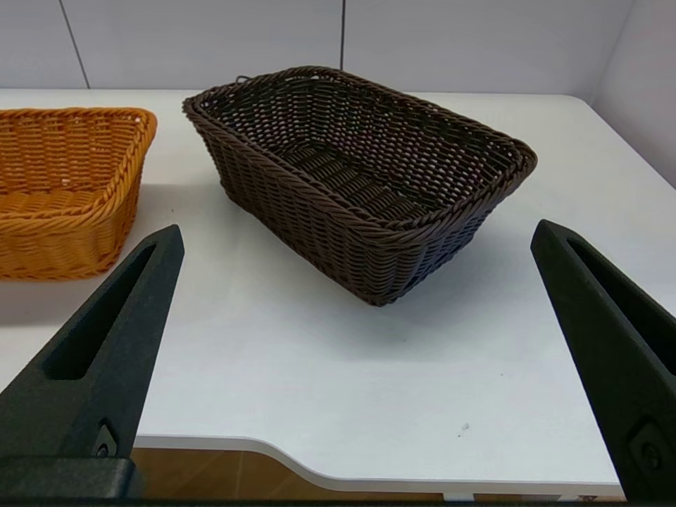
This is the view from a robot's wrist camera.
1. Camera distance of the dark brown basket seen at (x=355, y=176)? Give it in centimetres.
Maybe 47.7 centimetres.
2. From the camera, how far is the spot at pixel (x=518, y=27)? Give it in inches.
25.4 inches or so.
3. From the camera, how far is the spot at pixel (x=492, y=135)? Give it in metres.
Estimated at 0.376 metres.
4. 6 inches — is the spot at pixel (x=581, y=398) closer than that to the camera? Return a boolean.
False
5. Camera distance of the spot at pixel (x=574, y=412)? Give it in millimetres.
277 millimetres, roughly.
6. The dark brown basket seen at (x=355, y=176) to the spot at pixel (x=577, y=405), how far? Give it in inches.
My estimate is 11.4 inches.
